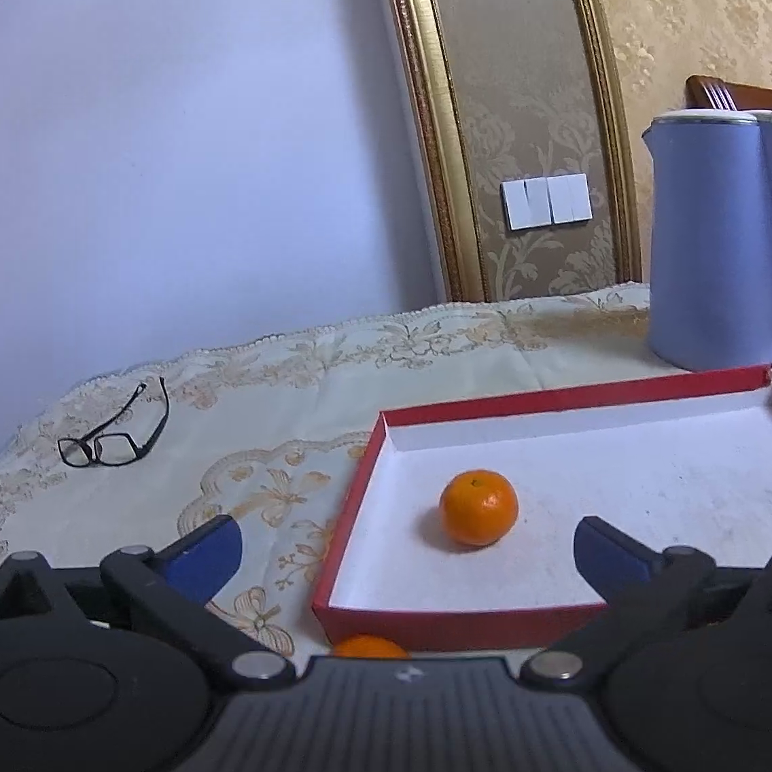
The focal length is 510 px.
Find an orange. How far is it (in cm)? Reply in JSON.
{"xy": [477, 505], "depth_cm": 26.1}
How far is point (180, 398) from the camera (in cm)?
55.6
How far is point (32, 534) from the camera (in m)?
0.350
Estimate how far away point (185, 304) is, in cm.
92.9
